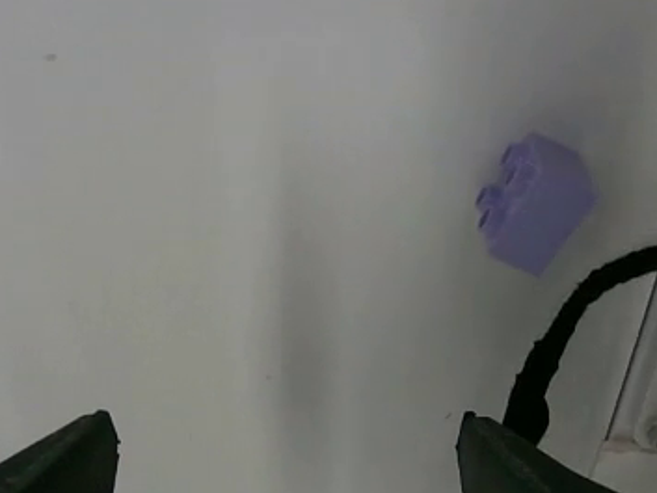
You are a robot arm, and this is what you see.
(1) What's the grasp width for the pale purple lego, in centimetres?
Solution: Roughly 2.8 cm
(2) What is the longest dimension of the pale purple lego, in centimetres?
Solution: Roughly 4.1 cm
